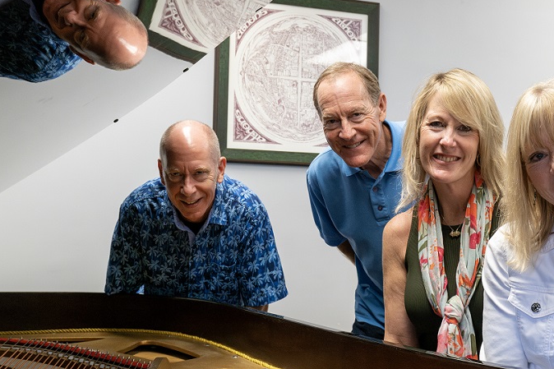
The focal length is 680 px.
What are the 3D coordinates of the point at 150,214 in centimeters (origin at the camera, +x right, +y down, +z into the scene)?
(-47, 11, 257)

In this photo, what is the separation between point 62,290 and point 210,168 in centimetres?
117

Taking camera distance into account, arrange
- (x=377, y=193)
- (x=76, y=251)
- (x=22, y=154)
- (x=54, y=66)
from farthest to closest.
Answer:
(x=76, y=251) > (x=377, y=193) > (x=22, y=154) > (x=54, y=66)

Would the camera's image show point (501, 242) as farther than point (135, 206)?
No

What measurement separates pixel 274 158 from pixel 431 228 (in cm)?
162

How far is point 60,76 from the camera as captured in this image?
3.40 ft

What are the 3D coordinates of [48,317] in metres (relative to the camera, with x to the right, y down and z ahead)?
(-0.78, 0.46, 2.39)

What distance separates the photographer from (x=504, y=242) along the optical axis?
1.55 m

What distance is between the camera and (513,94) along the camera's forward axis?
3.90 m

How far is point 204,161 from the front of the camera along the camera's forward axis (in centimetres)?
253

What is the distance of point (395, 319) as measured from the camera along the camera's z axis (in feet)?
6.43

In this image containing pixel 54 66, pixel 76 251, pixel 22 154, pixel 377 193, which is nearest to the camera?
pixel 54 66

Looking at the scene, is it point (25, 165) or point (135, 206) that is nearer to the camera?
point (25, 165)

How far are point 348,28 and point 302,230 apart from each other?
108 cm

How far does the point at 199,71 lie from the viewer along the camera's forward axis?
135 inches

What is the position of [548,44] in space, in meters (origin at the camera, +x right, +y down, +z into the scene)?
(1.61, -0.83, 3.96)

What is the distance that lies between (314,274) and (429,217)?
5.37ft

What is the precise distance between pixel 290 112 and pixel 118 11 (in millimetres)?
2601

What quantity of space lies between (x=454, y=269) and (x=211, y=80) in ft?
6.22

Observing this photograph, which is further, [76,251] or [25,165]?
[76,251]

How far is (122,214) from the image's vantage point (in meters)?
2.61

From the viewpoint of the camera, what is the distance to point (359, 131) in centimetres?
241

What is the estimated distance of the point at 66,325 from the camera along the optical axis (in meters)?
2.40
